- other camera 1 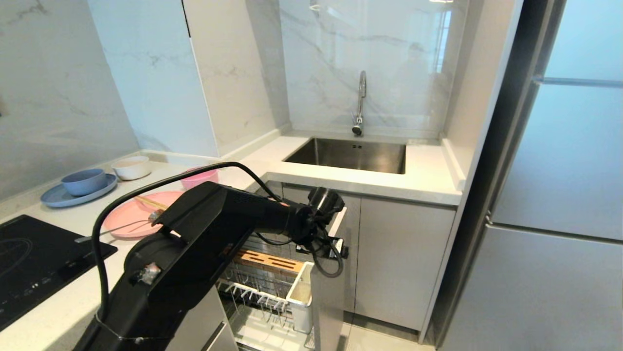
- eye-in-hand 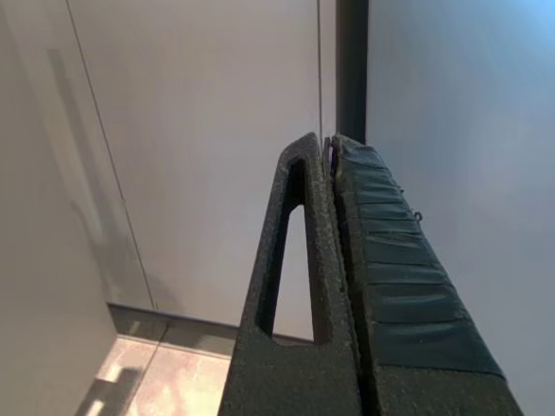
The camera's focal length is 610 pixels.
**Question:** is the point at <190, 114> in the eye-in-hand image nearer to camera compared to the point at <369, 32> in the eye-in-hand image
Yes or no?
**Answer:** no

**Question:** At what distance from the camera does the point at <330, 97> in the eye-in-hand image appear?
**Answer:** approximately 28.1 inches

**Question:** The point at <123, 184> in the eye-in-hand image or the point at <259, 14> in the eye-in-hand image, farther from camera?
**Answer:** the point at <123, 184> in the eye-in-hand image

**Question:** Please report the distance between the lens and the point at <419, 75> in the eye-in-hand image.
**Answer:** approximately 23.1 inches

